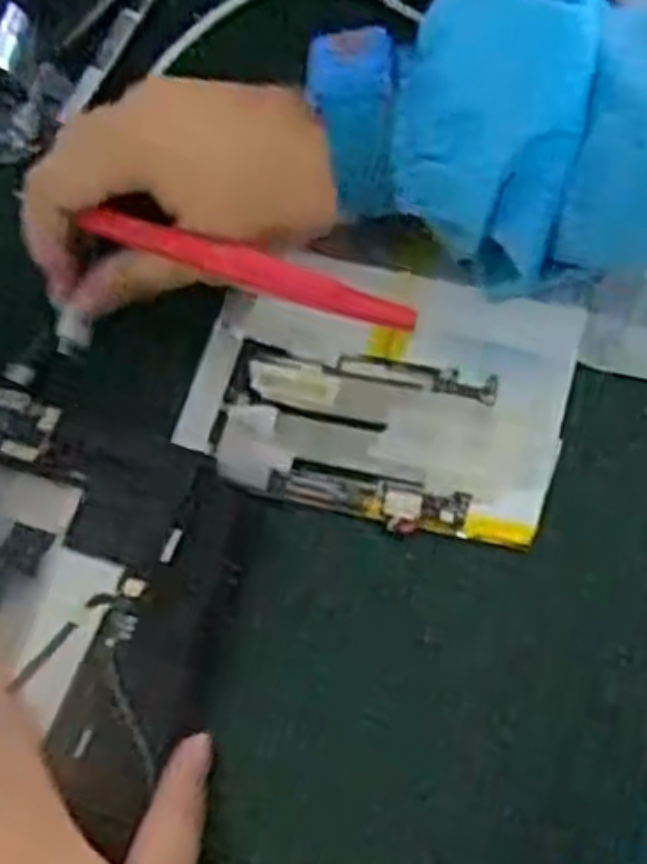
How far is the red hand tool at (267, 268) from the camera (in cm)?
37.4
